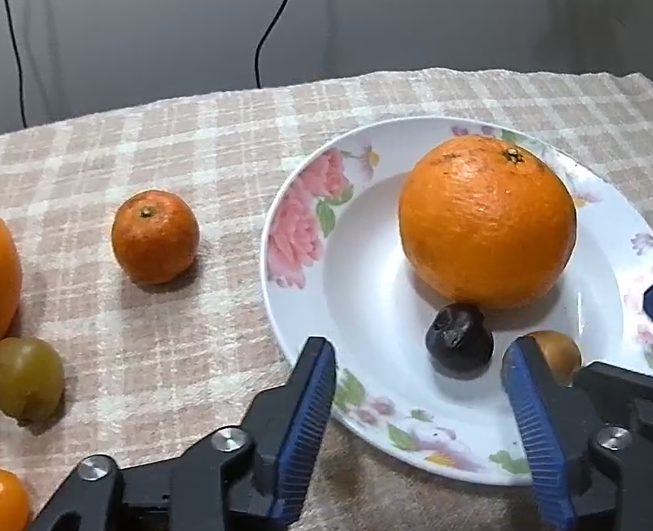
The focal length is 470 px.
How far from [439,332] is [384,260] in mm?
48

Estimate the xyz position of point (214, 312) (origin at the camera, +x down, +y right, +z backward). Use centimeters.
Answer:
(2.0, -4.7, -19.2)

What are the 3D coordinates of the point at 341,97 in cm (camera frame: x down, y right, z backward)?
(-10.7, 0.7, -29.0)

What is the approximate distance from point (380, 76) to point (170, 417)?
261 millimetres

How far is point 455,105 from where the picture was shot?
29.3 centimetres

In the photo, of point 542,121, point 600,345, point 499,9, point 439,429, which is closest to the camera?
point 439,429

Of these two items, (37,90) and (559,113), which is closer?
(559,113)

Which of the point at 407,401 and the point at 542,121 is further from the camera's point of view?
the point at 542,121

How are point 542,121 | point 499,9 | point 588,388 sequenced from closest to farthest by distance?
point 588,388 < point 542,121 < point 499,9

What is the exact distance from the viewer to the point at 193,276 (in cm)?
20.2

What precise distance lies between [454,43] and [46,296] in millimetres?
460

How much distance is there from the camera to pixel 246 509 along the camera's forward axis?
73 millimetres

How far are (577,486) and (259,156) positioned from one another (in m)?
0.224

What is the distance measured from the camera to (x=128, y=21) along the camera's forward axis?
0.366 meters

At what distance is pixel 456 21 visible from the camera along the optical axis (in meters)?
0.440

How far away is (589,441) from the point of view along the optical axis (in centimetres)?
7.0

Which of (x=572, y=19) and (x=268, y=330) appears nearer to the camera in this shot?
(x=268, y=330)

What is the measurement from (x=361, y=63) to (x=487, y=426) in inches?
16.39

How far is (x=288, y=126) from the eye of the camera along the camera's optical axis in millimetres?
268

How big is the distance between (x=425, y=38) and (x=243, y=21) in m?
0.195

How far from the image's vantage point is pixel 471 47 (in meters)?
0.471

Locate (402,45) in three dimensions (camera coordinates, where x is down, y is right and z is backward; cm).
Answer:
(-23.2, 7.4, -45.5)

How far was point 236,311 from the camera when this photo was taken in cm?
19.3
